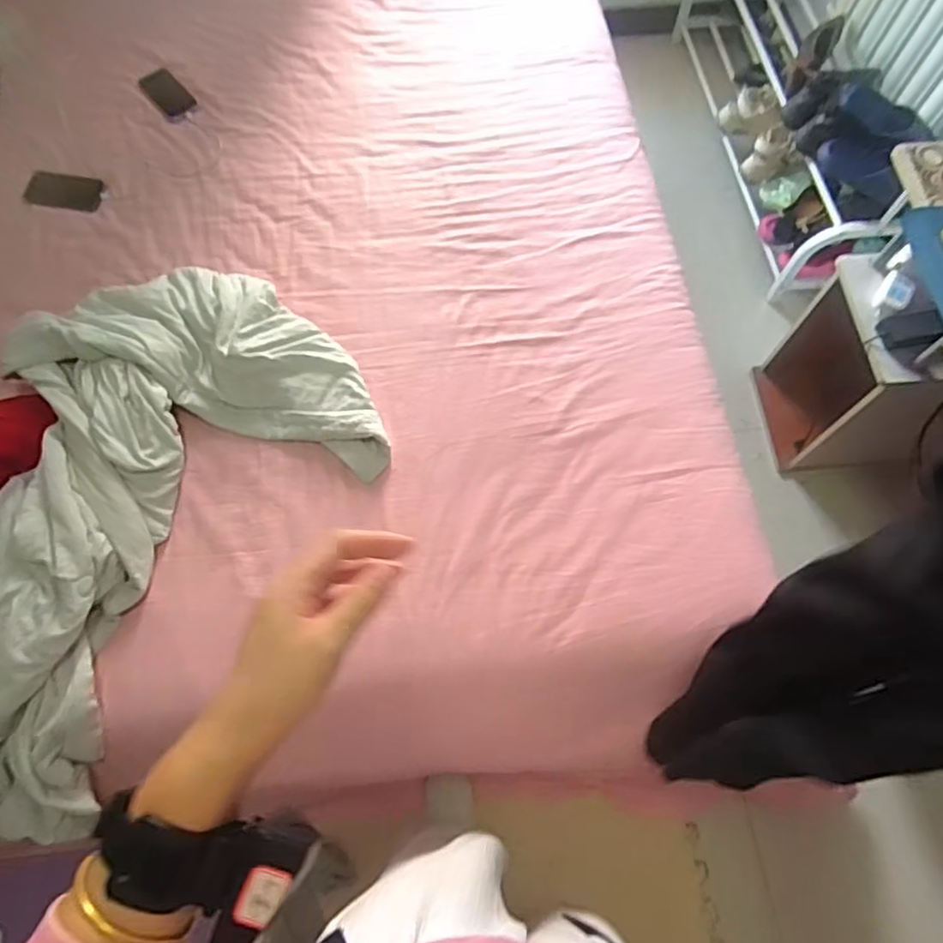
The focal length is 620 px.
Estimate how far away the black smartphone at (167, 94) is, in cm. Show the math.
Edges: (146, 74), (186, 116)
True span across the line of sight ≈ 12.2 cm
Span in the image = √((186 - 146)² + (116 - 74)²) = 58 px
Depth = focal length · true span / span in the image = 620 · 12.2 / 58 = 130.4 cm
